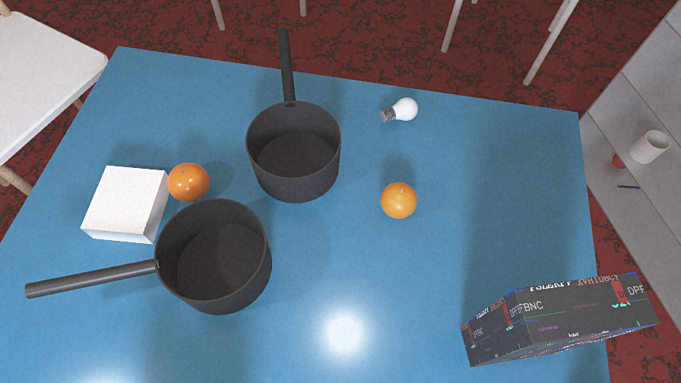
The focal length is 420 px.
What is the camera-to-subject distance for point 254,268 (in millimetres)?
726

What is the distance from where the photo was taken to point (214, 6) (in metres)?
1.807

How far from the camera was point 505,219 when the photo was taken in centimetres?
78.4

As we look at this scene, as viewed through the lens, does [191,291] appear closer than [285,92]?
Yes

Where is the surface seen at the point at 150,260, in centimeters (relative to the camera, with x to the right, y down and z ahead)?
(-28.6, 10.4, 63.6)

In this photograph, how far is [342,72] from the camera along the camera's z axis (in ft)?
5.941

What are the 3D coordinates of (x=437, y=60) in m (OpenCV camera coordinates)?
(0.427, -0.577, 1.856)

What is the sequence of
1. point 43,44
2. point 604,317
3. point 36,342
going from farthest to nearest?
point 43,44
point 36,342
point 604,317

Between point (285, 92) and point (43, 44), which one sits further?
point (43, 44)

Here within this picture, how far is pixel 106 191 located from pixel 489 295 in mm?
689

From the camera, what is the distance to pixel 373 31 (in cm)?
193.5

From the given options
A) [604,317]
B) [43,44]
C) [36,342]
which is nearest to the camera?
[604,317]

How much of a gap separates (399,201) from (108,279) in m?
0.469

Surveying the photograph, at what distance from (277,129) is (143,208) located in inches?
11.24

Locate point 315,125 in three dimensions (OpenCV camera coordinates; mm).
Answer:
(-49, -131, 831)

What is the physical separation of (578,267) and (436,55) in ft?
4.425

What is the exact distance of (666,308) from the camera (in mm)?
1349

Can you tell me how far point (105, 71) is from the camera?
3.081 feet

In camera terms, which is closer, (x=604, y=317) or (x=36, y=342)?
(x=604, y=317)

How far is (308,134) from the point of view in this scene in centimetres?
86.3

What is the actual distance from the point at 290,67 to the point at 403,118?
0.248m

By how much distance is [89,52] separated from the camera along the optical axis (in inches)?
47.72

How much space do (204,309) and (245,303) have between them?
0.209 ft
